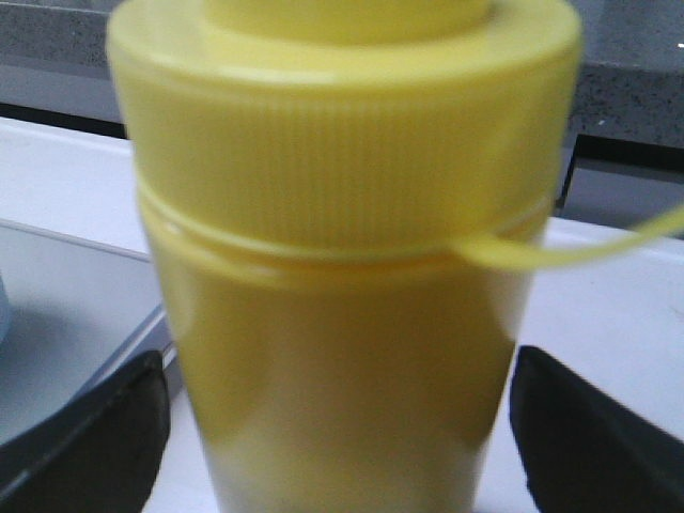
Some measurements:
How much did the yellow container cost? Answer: The photo can't tell us its price.
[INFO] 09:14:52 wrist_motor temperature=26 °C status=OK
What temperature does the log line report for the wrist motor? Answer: The log reports a wrist motor temperature of 26 °C.
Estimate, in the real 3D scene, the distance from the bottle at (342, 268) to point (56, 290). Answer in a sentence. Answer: That's roughly 0.189 m.
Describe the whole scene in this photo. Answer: A yellow plastic container with a ribbed cap and a thin yellow strap fills the middle of the view, between two dark gripper fingers. Behind it are white and pale grey surfaces, with a speckled grey slab edge along the top.
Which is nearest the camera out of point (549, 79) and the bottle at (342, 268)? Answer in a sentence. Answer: The bottle at (342, 268) is closer.
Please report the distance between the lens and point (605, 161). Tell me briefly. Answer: 0.313 m or so.
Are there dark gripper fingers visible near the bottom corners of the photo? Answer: Yes, a dark finger shows at each bottom corner.
